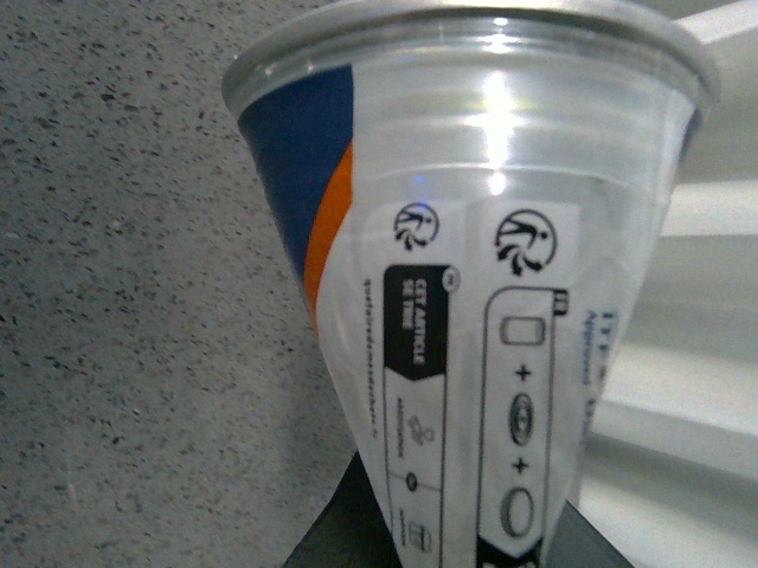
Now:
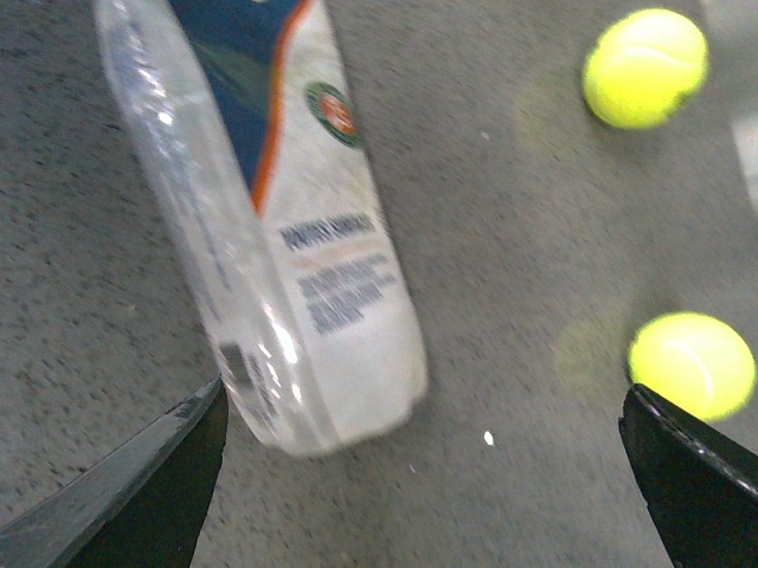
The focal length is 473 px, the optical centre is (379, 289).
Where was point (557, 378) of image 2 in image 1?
out of view
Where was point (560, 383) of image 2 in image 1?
out of view
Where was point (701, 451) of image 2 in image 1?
on the gripper
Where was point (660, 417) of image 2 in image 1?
on the gripper
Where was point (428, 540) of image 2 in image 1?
out of view
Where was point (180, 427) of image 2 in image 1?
on the gripper
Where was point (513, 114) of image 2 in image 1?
hidden
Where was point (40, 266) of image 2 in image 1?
out of view
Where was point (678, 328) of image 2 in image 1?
out of view
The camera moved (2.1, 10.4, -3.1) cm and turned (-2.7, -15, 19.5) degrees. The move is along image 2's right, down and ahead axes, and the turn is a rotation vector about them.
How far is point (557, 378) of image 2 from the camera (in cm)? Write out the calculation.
Match in image 1: out of view, so can't triangulate
Estimated depth ≈ 30.2 cm
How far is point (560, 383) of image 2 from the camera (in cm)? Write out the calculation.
Match in image 1: out of view, so can't triangulate
Estimated depth ≈ 30.3 cm
